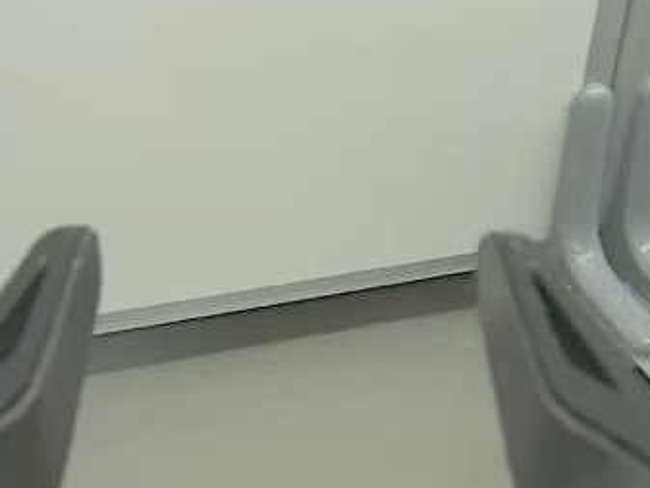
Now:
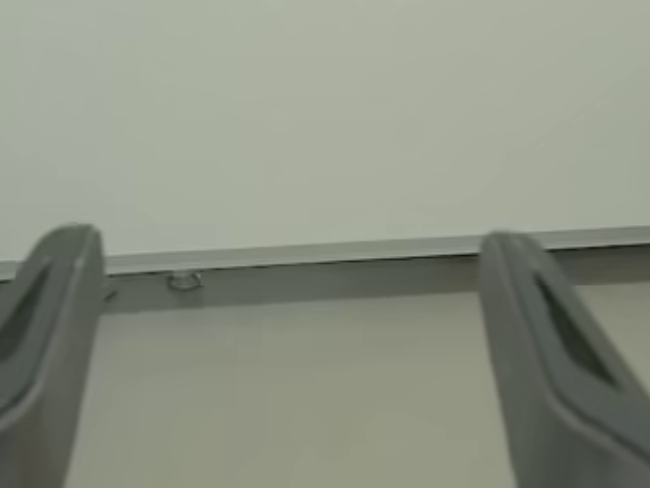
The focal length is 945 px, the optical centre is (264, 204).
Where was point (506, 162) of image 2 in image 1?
[259, 212]
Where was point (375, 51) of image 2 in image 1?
[99, 102]
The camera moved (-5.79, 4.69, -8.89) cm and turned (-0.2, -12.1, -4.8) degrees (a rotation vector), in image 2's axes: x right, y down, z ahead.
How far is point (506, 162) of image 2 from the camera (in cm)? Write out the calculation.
Same point in image 1: (259, 212)
Lens distortion: small
Corrected for the turn = (259, 212) rotated by (0.2, 12.1, 4.8) degrees = (461, 217)
Disparity in y = 217 - 162 = 55 px
Pixels from centre = 217 - 204 = 13 px
Depth = (focal length × move down - pixels from centre × move ahead) / disparity = (945 × 4.69 - 13 × (-8.89)) / 55 = (4432.05 - (-115.57)) / 55 = 4547.62 / 55 = 82.7 cm
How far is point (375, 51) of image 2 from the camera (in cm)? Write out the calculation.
Same point in image 1: (99, 102)
Lens distortion: small
Corrected for the turn = (99, 102) rotated by (0.2, 12.1, 4.8) degrees = (309, 95)
Disparity in x = 309 - 375 = -66 px
Pixels from centre = 309 - 264 = 45 px
Depth = (focal length × move right - pixels from centre × move ahead) / disparity = (945 × (-5.79) - 45 × (-8.89)) / (-66) = (-5471.55 - (-400.05)) / (-66) = -5071.5 / (-66) = 76.8 cm
